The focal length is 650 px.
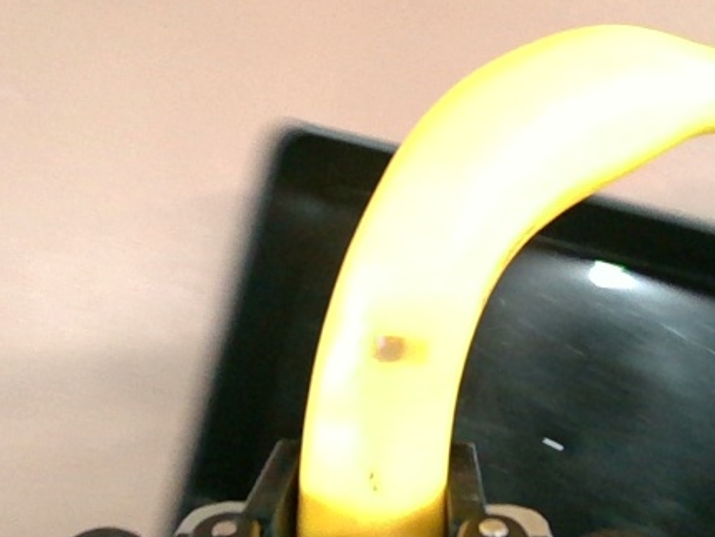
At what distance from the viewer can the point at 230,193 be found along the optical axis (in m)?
0.375

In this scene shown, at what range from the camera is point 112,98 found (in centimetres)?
39.1

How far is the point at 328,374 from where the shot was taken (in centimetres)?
13.4

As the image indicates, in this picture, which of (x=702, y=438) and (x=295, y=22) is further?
(x=295, y=22)

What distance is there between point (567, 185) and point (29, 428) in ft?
1.196

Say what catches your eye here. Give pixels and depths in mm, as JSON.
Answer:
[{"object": "banana", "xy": [443, 268], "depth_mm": 129}]

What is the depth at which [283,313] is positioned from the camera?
1.177ft

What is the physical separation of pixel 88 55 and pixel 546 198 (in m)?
0.349

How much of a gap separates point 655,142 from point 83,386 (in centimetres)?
34.9

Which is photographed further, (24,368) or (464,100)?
(24,368)

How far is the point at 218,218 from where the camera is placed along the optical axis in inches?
14.80

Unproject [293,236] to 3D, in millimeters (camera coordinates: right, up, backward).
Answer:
(-34, 18, -360)

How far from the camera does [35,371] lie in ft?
1.279

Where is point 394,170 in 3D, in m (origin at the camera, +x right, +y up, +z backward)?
(0.008, 0.021, -0.140)

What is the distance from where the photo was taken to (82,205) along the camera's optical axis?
390 millimetres

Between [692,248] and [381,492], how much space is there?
0.758 feet

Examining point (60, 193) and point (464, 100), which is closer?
point (464, 100)

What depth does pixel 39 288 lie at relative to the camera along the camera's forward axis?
0.392 metres
